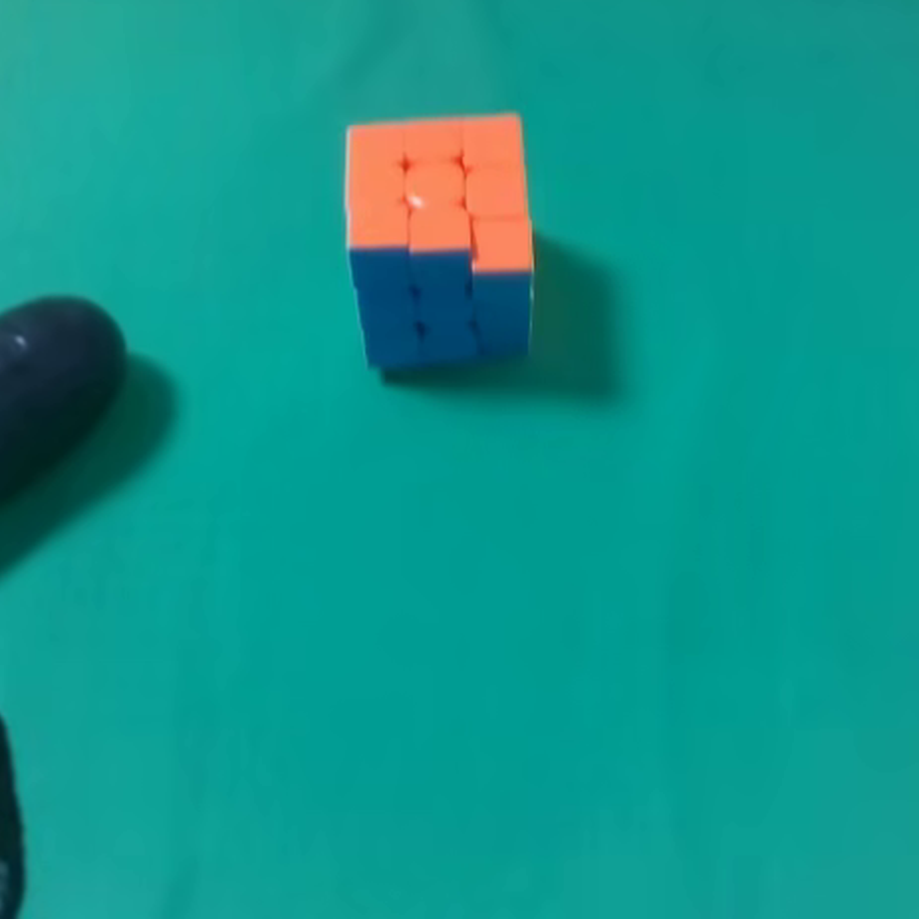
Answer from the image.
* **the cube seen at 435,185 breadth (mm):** 57
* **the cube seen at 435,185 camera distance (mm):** 387
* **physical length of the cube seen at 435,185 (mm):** 82
